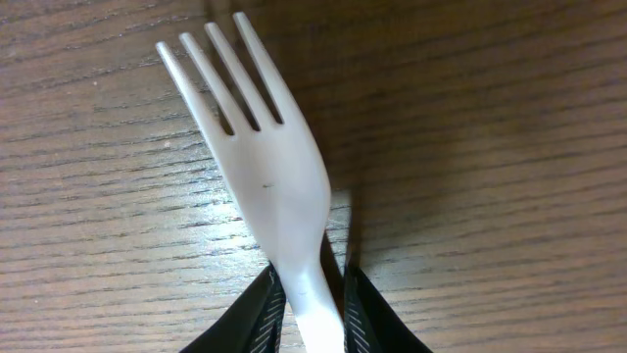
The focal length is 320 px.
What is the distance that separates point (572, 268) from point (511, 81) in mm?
60

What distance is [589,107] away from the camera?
0.229ft

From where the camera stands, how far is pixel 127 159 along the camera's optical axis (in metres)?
0.082

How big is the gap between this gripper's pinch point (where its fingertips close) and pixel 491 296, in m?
0.055

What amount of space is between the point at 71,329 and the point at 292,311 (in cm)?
8.3

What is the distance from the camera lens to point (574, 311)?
96mm

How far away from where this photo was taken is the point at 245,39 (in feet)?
0.222

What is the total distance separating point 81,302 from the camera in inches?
4.23

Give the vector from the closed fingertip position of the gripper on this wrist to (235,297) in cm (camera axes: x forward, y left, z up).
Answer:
(0.7, 2.4, -0.5)

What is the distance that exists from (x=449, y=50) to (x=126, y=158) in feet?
0.267

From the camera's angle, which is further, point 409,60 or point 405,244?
point 405,244

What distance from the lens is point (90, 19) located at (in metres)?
0.068

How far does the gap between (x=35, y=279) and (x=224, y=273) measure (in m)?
0.065

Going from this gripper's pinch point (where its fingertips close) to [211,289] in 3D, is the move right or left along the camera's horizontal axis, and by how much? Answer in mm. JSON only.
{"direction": "left", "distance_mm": 32}

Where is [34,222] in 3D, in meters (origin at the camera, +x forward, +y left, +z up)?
(0.093, 0.082, -0.014)

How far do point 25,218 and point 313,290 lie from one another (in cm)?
8.7

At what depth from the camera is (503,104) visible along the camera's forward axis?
0.071 meters

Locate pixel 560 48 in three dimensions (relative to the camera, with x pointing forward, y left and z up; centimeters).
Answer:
(6.5, -5.2, 2.6)

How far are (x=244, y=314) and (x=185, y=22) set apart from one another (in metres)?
0.062

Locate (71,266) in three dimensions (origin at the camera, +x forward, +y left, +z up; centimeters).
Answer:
(10.0, 7.6, -2.9)

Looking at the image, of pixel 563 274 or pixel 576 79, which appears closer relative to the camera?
pixel 576 79

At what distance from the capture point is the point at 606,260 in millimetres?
88

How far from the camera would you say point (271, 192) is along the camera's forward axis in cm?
8.1
